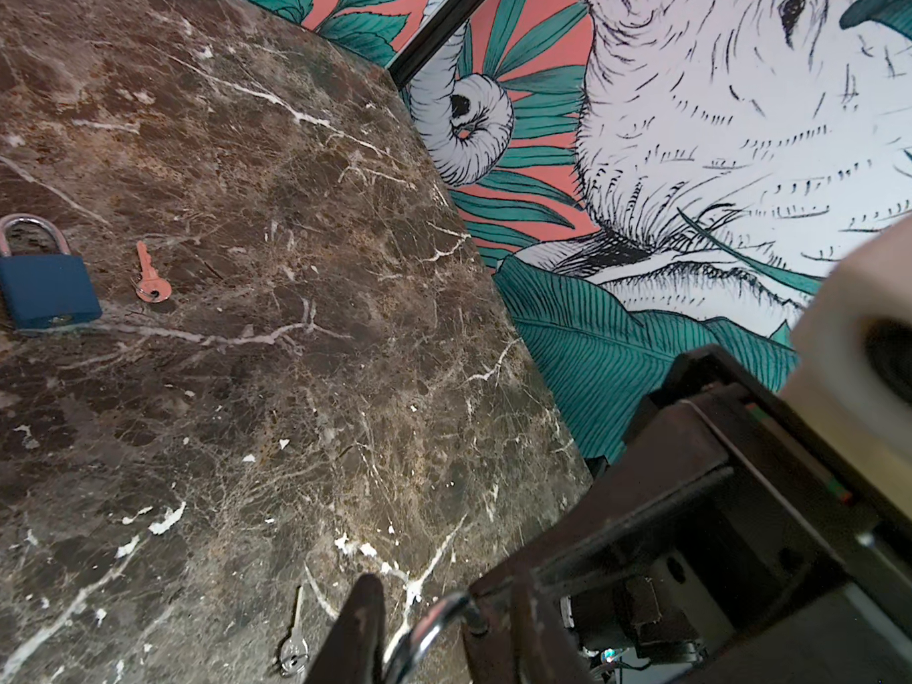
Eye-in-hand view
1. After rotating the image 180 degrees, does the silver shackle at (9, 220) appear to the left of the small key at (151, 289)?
No.
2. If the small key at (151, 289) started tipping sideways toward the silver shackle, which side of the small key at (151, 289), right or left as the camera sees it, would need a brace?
Left.
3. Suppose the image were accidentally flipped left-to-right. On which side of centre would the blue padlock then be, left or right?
Right.
